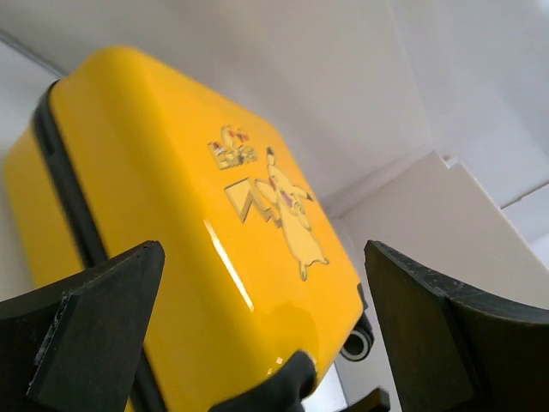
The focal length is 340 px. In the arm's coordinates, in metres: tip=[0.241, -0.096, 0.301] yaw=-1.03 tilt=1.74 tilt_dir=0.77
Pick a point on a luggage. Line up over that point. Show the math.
Luggage: at (132, 154)
Where the gripper would land: (151, 315)
Offset right in the image ≈ -0.054 m
Offset up in the image ≈ 0.135 m
Image right, in the arm's axes = (cos(yaw), sin(yaw)) = (cos(-1.03), sin(-1.03)) = (0.515, -0.857)
Image up, in the arm's axes = (-sin(yaw), cos(yaw)) = (0.857, 0.515)
Move = offset right · image right + offset up · image up = -0.054 · (0.515, -0.857) + 0.135 · (0.857, 0.515) = (0.088, 0.116) m
Target = tip + move = (0.241, -0.096) + (0.088, 0.116) = (0.329, 0.020) m
Distance to move = √(0.088² + 0.116²) = 0.146 m
Already lined up (within 0.02 m)? 0.146 ≥ 0.02, so no
